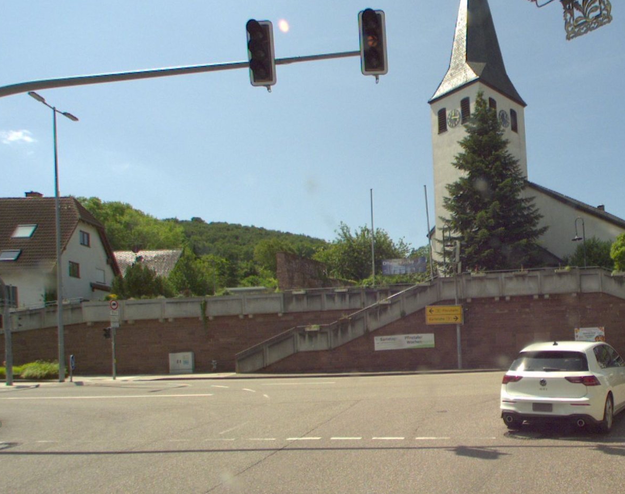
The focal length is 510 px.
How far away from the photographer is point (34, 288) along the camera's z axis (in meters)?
44.1

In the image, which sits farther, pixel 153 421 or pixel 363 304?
pixel 363 304

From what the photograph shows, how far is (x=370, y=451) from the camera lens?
22.1 feet

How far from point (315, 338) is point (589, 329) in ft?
51.9

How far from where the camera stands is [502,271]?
32.3m

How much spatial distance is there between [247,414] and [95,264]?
136ft

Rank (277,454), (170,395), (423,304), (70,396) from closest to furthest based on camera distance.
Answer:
(277,454) < (170,395) < (70,396) < (423,304)

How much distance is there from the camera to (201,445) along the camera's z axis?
8175 millimetres

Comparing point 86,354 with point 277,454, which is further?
point 86,354

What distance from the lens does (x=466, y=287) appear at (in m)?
27.9

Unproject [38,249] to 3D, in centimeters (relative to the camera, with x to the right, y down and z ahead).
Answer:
(-1893, 74, 4533)

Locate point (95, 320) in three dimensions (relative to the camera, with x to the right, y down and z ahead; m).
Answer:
(-12.82, 4.85, 36.92)

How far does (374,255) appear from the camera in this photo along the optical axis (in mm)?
49728

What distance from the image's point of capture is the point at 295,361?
30853 millimetres

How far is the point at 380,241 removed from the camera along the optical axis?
4950 centimetres

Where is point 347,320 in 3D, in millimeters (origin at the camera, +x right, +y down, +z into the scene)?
(2115, 4139, 30003)

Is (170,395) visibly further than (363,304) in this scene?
No

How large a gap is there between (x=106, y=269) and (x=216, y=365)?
20773 millimetres

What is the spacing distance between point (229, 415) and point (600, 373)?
7.90 metres

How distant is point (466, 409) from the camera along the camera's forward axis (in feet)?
32.9

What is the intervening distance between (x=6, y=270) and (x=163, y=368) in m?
15.4

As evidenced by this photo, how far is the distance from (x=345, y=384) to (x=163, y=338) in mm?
20397

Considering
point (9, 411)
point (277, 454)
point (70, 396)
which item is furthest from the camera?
point (70, 396)
